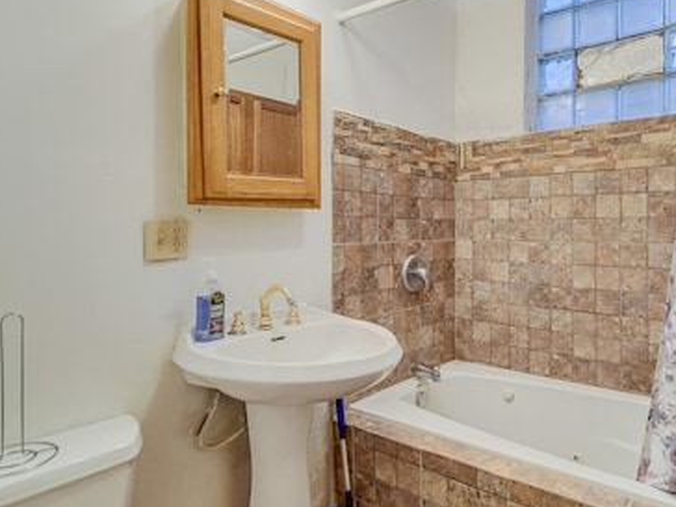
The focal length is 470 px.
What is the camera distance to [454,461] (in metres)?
1.42

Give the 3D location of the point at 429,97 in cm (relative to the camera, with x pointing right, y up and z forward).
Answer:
(46, 77, 223)

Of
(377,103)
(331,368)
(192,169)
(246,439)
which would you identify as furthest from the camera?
(377,103)

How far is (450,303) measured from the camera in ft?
7.81

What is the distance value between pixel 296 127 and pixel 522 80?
1.26 meters

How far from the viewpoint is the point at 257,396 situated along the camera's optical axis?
47.1 inches

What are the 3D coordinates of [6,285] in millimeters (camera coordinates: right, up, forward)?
(-695, -60, 1147)

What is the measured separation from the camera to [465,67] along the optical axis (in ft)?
7.77

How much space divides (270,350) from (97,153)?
0.69 metres

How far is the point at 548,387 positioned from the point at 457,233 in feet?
2.80

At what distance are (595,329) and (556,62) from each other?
1.32 meters

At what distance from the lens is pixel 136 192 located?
1323 mm

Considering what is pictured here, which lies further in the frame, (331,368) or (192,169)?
(192,169)

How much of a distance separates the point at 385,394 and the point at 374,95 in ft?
4.09

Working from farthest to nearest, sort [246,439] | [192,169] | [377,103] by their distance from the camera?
[377,103] → [246,439] → [192,169]

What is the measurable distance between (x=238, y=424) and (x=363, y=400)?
0.53 m

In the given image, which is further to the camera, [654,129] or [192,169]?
[654,129]

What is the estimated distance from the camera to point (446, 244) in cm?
233

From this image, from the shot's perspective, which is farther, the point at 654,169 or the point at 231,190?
the point at 654,169

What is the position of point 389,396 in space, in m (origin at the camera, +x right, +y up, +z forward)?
(0.22, -0.58, 1.95)

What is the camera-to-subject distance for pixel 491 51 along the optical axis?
228 cm

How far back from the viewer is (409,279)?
2.10 m

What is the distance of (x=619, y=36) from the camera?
1976 millimetres
